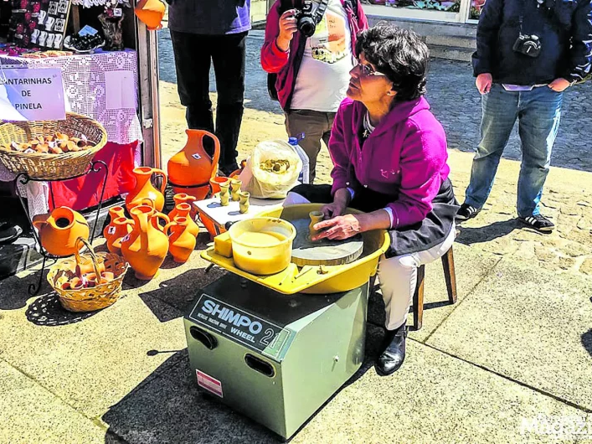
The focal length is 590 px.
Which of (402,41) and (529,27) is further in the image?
(529,27)

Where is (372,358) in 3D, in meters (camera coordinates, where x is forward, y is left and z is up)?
(2.77, -0.36, -0.64)

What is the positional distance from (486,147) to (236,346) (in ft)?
8.67

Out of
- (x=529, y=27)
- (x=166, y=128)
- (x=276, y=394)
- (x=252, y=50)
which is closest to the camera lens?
(x=276, y=394)

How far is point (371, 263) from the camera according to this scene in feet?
7.72

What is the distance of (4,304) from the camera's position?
306cm

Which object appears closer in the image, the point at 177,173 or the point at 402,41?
the point at 402,41

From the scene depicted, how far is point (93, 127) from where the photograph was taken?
330cm

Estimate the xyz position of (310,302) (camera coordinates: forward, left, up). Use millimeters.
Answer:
(2276, -54, -306)

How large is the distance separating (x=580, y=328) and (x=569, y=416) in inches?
28.1

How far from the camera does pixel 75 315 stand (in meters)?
3.02

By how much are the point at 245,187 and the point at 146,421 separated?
143 cm

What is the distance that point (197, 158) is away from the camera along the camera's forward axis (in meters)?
3.81

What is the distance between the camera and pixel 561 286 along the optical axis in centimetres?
341

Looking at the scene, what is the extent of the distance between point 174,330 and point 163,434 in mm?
682

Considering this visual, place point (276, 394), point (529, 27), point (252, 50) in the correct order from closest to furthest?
point (276, 394) < point (529, 27) < point (252, 50)

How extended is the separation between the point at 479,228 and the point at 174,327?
2317mm

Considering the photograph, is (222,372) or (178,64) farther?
(178,64)

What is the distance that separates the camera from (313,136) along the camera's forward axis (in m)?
3.62

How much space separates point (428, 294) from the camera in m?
3.32

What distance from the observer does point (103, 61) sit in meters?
3.52

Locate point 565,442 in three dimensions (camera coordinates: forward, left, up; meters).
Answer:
(2.33, -1.05, -0.86)

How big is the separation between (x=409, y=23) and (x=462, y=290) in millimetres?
8457
